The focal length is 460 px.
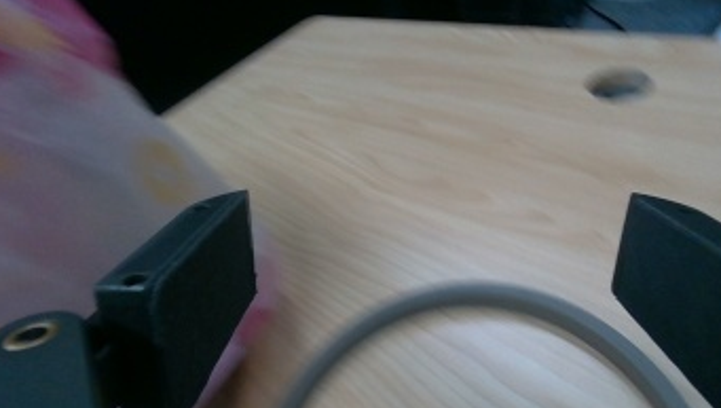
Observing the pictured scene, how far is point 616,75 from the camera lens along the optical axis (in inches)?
15.32

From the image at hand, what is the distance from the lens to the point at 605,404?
212 mm

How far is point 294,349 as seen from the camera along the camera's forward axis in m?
0.301

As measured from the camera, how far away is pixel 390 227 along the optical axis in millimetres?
351

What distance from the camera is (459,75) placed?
0.483m

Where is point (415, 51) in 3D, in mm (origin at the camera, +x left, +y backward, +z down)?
(-69, -562, -188)

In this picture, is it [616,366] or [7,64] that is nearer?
[7,64]

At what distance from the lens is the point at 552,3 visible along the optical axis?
1500mm

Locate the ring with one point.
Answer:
[491,309]

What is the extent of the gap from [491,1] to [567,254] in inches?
56.10

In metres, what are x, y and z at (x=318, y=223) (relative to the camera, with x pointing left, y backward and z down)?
(0.034, -0.386, 0.016)

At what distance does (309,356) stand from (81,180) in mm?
165

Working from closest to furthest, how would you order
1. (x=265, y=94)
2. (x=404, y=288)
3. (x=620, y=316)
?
(x=620, y=316)
(x=404, y=288)
(x=265, y=94)

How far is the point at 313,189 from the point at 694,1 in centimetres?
172.8

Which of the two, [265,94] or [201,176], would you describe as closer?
[201,176]

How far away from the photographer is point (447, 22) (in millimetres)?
1610

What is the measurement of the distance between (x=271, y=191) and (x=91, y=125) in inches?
9.63

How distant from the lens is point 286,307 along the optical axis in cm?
32.9
